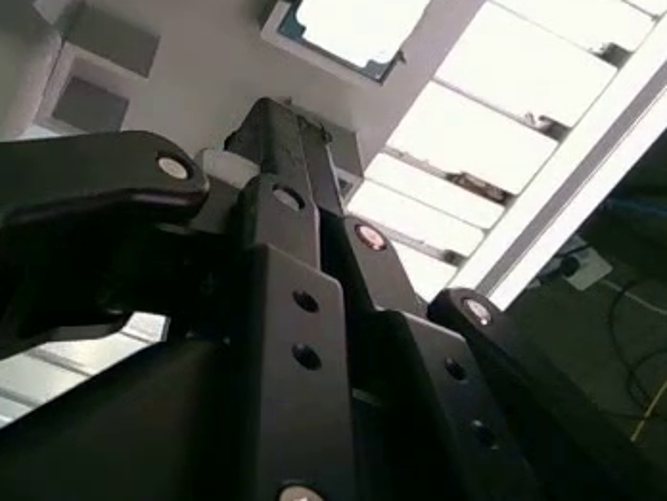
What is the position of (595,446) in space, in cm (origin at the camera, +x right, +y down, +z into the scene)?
(3.3, 2.5, 10.4)

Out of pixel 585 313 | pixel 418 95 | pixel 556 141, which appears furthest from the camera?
pixel 585 313

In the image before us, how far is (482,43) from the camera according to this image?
32.0cm

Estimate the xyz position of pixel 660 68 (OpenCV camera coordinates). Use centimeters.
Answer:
(13.7, -7.8, 33.6)

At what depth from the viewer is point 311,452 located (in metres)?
0.072

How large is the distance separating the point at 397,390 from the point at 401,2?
0.219m

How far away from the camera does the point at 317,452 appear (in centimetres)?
7.3

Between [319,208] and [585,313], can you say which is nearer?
[319,208]

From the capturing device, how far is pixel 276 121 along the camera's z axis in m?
0.156

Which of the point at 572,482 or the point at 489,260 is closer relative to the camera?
the point at 572,482

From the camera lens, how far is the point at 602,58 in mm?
331

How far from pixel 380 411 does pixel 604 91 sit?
283 millimetres

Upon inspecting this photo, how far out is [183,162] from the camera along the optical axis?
11.3 centimetres

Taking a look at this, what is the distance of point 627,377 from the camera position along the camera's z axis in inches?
65.54

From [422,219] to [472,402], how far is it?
0.928ft

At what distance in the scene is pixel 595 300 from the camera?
1.527 m

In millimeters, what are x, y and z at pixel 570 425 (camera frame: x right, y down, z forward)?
(30, 22, 106)

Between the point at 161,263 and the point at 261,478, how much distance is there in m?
0.049

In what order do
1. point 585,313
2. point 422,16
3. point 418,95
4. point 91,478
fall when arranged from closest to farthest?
point 91,478 → point 422,16 → point 418,95 → point 585,313

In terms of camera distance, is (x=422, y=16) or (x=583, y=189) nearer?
(x=422, y=16)

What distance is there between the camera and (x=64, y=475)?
64 millimetres

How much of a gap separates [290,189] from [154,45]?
0.634ft

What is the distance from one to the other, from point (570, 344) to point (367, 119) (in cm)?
136.6
